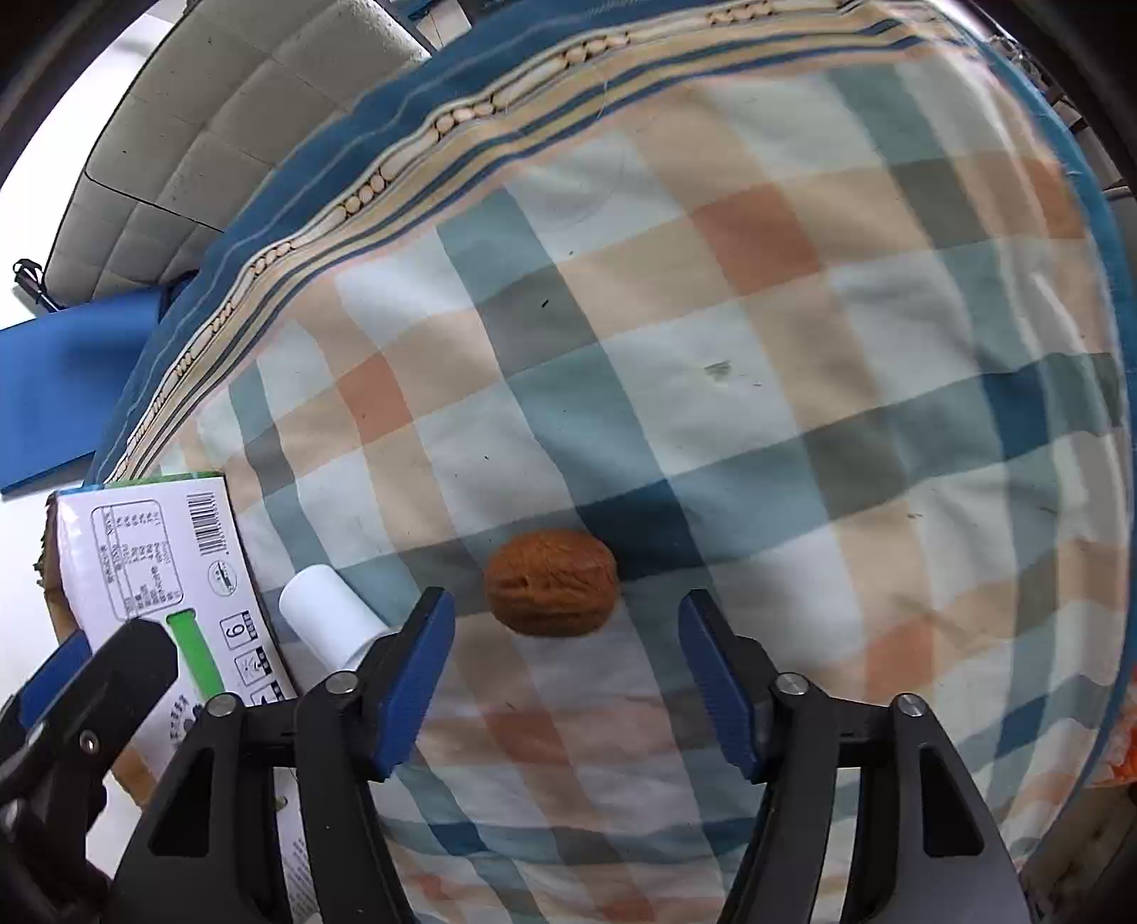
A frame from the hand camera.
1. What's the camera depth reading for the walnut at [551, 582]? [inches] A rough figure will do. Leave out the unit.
5
